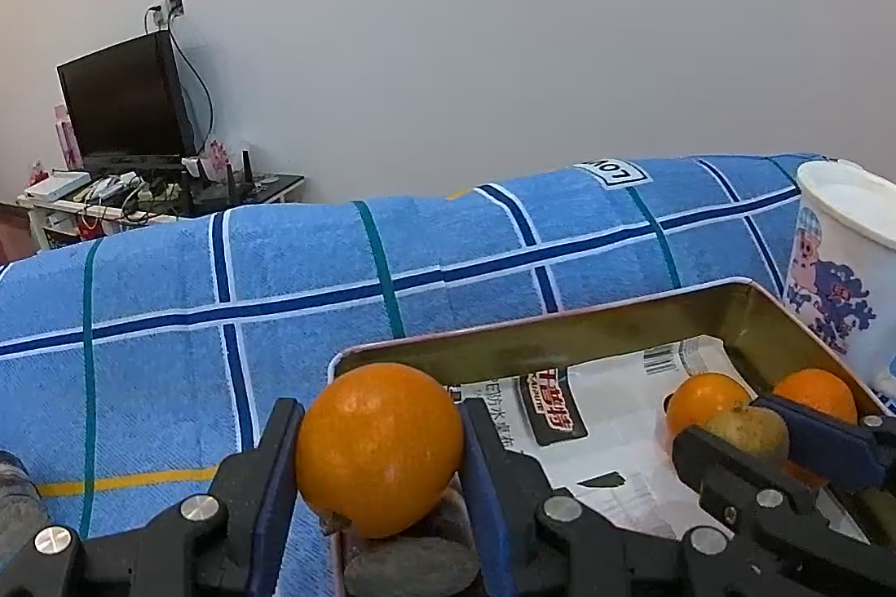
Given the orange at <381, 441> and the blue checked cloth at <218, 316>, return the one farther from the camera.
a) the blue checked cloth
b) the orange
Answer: a)
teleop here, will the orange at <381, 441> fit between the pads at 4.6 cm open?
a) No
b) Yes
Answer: b)
